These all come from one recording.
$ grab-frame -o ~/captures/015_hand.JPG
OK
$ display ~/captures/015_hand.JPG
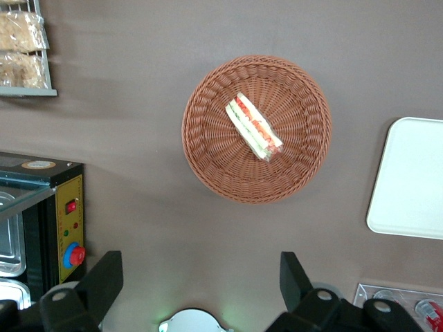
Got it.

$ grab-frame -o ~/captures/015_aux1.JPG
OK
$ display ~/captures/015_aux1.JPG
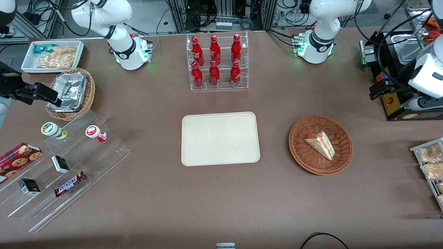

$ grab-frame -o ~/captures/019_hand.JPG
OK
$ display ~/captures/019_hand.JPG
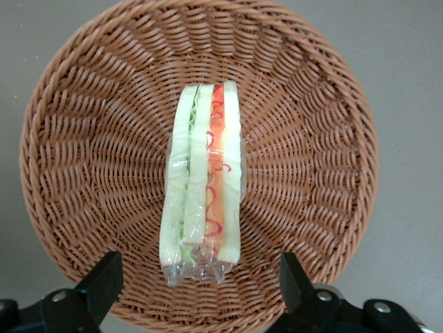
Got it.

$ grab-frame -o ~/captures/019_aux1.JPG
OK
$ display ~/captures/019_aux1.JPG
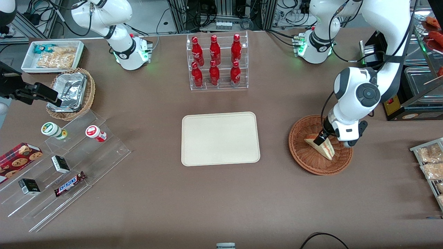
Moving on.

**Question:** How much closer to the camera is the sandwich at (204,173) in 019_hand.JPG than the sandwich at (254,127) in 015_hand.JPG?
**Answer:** 31.4 cm

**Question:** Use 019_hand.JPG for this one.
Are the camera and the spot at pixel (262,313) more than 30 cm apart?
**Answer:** no

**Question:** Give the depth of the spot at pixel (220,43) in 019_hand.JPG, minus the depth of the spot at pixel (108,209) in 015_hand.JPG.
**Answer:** -42.2 cm

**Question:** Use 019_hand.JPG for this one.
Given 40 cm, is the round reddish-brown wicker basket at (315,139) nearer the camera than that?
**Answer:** yes

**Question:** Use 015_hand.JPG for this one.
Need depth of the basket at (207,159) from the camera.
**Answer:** 58.2 cm

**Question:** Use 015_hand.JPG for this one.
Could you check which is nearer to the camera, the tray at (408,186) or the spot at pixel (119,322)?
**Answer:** the tray at (408,186)

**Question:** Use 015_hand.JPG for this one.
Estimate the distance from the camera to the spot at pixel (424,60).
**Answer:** 52.7 cm

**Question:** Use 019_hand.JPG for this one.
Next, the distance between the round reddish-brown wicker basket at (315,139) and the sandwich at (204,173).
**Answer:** 13.4 cm

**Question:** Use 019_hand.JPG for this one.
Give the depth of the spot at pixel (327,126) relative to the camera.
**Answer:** 23.5 cm

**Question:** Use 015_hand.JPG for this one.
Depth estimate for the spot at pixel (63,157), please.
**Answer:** 62.3 cm

